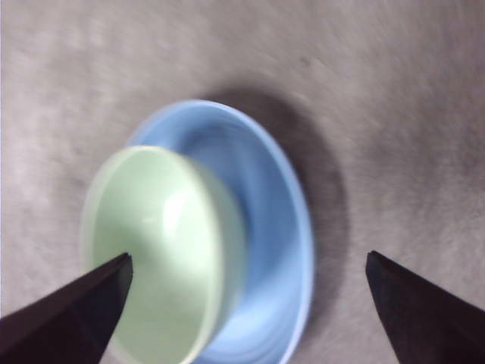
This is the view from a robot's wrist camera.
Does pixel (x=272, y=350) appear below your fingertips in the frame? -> Yes.
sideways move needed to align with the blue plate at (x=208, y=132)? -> 3.1 cm left to line up with the blue plate at (x=208, y=132).
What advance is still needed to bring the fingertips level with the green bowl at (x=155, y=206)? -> That'd be 13.4 cm.
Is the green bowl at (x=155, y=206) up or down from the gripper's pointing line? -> To aim directly at the green bowl at (x=155, y=206), the end effector must shift, in its own frame, down.
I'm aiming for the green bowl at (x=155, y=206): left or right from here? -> For the green bowl at (x=155, y=206), it's left.
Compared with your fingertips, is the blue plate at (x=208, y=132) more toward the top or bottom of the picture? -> The blue plate at (x=208, y=132) is closer to the top edge than the fingertips.
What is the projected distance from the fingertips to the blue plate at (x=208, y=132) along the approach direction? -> I'd say 14.8 cm.
